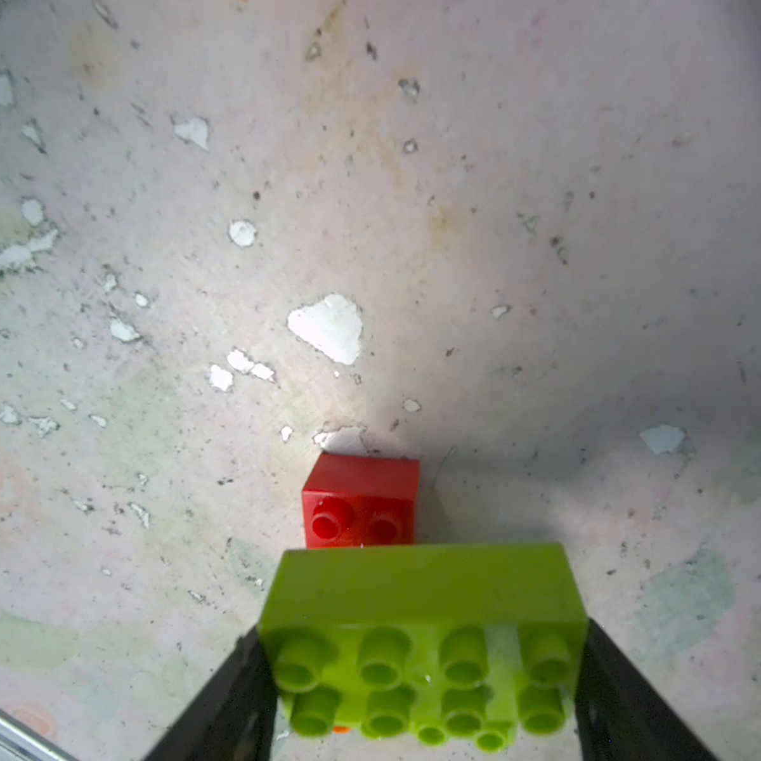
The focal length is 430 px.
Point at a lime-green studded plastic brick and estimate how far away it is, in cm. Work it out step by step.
Location: (429, 643)
Edge pixels: (266, 651), (583, 647)
Apparent span = √((583 − 266)² + (651 − 647)²) = 317 px
Real span ≈ 6.2 cm
Distance = focal length × real span ÷ apparent span = 430 × 6.2 ÷ 317 = 8.4 cm
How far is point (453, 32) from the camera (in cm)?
9.6
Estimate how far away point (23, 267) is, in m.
0.121
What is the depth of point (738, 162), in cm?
10.1
